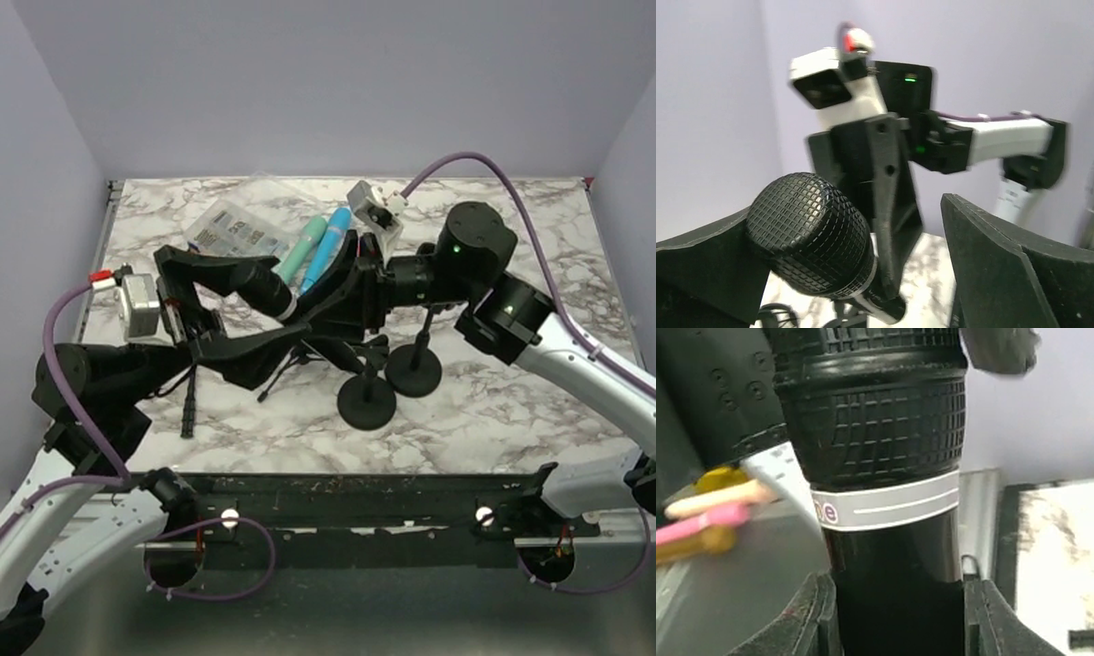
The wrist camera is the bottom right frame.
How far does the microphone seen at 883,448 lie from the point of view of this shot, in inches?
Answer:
4in
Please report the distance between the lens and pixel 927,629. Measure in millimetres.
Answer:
121mm
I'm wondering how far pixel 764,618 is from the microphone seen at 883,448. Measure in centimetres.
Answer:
69cm
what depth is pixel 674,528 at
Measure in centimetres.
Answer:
94cm
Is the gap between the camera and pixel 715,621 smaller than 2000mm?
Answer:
yes
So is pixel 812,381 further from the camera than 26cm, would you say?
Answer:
no
